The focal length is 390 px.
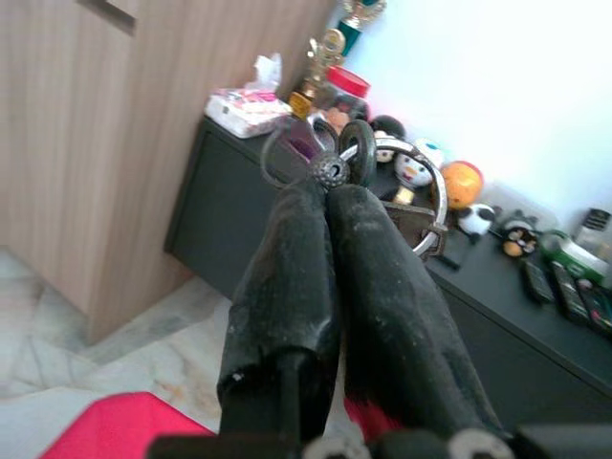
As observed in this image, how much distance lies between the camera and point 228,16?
65.2 centimetres

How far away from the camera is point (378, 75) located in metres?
0.972

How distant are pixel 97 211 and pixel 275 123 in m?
0.384

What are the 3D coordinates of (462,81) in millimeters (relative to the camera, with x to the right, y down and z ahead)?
(369, -325, 902)

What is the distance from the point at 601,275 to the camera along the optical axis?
864 millimetres

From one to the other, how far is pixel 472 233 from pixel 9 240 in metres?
1.040

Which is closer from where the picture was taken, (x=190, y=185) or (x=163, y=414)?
(x=163, y=414)

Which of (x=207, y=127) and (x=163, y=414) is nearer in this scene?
(x=163, y=414)

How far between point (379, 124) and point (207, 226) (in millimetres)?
471

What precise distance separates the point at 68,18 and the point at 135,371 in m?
0.719

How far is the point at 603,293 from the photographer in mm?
857

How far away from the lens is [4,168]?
0.782 m

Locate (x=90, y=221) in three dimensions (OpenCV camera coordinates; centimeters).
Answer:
(-40.3, 0.3, 71.9)

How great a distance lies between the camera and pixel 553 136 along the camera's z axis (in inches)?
34.16

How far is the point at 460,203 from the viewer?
2.900 feet

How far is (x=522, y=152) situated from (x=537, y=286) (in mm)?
337

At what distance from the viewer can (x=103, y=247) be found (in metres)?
0.730

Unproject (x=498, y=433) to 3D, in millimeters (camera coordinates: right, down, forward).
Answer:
(30, 33, 58)

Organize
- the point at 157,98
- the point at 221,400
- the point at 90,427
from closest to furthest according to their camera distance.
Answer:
the point at 221,400 < the point at 90,427 < the point at 157,98

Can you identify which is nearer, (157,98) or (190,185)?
(157,98)

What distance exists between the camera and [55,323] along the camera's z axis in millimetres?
894

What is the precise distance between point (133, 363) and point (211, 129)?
57.9 centimetres

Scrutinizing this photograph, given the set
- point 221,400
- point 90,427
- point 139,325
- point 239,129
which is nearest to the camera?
point 221,400
